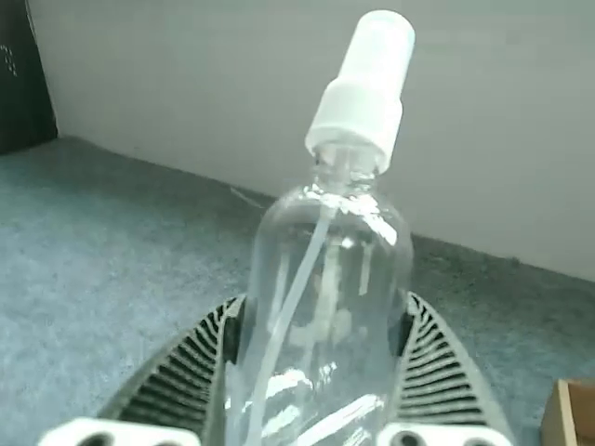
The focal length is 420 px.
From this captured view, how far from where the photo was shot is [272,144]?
0.514 m

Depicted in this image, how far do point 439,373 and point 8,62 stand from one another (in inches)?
28.37

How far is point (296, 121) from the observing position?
487 millimetres

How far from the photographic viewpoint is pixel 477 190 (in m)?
0.426

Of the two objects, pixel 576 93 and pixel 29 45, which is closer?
pixel 576 93

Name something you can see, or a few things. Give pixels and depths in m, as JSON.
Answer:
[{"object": "bottle", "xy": [321, 306], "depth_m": 0.101}]

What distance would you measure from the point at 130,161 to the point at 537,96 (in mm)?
525

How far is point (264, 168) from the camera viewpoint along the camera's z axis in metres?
0.533

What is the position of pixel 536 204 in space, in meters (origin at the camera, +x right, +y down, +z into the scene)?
(0.220, -0.018, 0.406)

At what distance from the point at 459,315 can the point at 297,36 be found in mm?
323

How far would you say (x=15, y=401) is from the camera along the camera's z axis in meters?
0.270

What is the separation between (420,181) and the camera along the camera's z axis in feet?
1.472

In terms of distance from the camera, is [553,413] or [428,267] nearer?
[553,413]

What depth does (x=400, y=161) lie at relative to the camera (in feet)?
1.476

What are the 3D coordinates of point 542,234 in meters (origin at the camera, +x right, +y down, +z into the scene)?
(0.230, 0.011, 0.414)

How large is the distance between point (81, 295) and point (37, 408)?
0.367 ft

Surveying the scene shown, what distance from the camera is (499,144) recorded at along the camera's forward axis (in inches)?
15.75

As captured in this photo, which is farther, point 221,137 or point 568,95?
point 221,137
